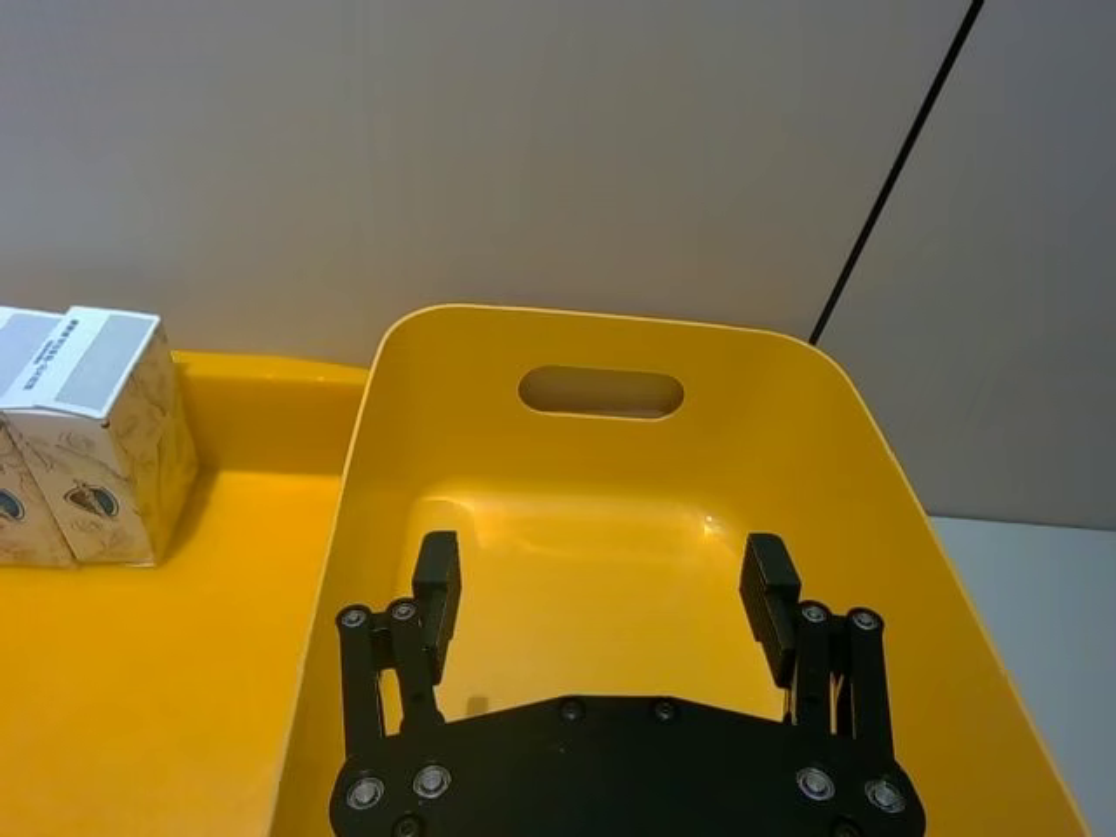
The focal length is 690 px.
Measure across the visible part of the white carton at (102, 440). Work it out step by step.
Physical span ≈ 11.3 cm
Edges: (65, 315), (140, 564)
Span in pixels = √((140 − 65)² + (564 − 315)²) = 260 px
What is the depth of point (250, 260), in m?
0.292
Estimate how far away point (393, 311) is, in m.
0.312
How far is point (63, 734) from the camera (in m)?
0.263
